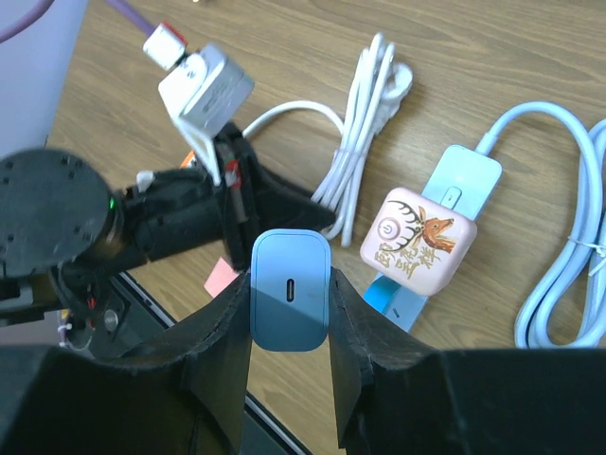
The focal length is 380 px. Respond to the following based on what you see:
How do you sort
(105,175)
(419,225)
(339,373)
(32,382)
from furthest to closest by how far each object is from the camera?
1. (105,175)
2. (419,225)
3. (339,373)
4. (32,382)

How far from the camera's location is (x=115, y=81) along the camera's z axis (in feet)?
1.761

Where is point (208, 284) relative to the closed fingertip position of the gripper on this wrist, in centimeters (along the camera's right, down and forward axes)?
(-9.8, 4.0, 25.5)

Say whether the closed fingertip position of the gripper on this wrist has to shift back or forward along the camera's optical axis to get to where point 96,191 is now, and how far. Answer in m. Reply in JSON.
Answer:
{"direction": "forward", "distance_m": 0.031}

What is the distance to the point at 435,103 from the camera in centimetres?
31.3

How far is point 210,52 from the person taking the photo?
0.674 ft

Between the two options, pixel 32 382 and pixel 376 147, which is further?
pixel 376 147

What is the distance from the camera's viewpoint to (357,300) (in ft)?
0.355

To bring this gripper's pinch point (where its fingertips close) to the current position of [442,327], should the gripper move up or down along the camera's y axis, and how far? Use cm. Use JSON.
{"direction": "down", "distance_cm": 6.1}

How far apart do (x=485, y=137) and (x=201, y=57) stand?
206 millimetres

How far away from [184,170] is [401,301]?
19.1 centimetres

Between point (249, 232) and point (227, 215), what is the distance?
0.085 feet

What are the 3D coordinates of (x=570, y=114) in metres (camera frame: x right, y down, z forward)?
(0.168, -0.073, 0.233)

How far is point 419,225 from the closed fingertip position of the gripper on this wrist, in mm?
117

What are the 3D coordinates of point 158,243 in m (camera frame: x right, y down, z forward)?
(-0.098, 0.009, 0.251)

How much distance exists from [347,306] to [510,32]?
291 mm

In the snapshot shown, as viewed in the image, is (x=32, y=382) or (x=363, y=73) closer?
(x=32, y=382)

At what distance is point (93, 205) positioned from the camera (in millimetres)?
179

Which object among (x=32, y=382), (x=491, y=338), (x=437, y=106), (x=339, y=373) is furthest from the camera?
(x=437, y=106)

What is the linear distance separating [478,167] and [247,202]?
16.9 centimetres

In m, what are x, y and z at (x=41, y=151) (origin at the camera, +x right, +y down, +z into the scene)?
(-0.126, -0.038, 0.177)

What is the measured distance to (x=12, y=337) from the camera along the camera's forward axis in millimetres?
670

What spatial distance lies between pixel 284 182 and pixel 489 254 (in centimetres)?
20.1

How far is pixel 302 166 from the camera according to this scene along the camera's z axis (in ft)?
1.240

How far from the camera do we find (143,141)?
1.651ft

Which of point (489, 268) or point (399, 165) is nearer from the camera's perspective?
point (489, 268)

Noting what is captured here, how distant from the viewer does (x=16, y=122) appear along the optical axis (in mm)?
635
